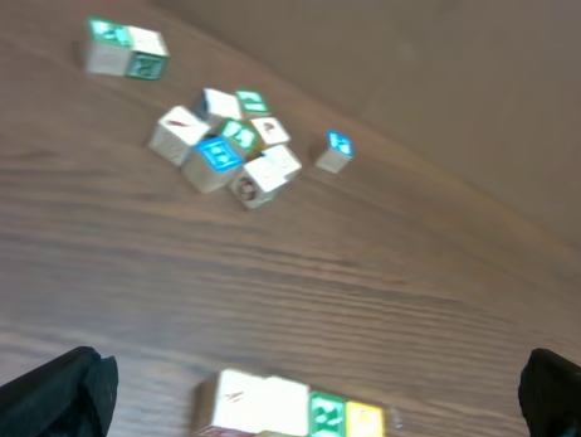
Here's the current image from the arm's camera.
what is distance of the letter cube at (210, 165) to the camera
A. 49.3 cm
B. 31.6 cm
B. 31.6 cm

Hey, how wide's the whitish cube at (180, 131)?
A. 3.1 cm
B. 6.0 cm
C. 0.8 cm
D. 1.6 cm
A. 3.1 cm

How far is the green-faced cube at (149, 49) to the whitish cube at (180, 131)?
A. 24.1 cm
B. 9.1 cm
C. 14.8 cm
B. 9.1 cm

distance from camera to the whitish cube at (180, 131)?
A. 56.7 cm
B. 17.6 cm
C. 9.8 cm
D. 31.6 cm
D. 31.6 cm

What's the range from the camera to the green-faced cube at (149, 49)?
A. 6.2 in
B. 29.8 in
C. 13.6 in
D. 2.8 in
C. 13.6 in

